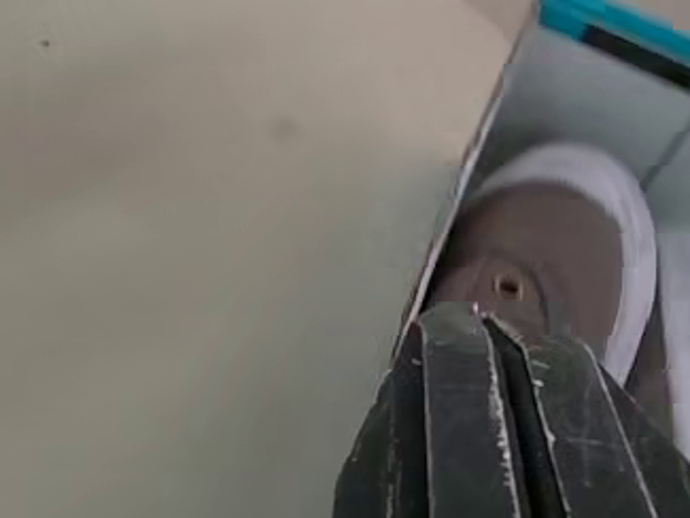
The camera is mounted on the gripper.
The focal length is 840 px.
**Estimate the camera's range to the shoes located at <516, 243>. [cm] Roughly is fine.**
21 cm.

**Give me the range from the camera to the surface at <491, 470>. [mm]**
62 mm.

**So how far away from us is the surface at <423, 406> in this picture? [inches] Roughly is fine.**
3 in.

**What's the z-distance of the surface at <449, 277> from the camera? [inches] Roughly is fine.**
8 in.

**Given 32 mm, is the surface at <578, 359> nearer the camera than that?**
No.

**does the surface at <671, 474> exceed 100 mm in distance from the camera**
No.

